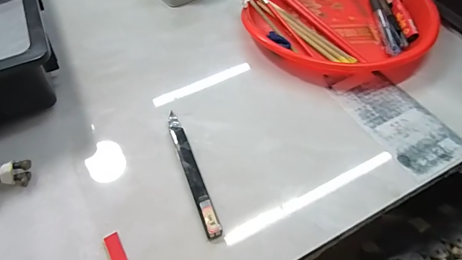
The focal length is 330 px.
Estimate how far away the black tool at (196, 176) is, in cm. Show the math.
Edges: (170, 111), (216, 237)
True span parallel to the image plane ~ 13.8 cm
Span in pixels = sqrt((216 - 170)**2 + (237 - 111)**2) = 134 px
Depth = focal length * true span / span in pixels = 330 * 13.8 / 134 = 34.0 cm
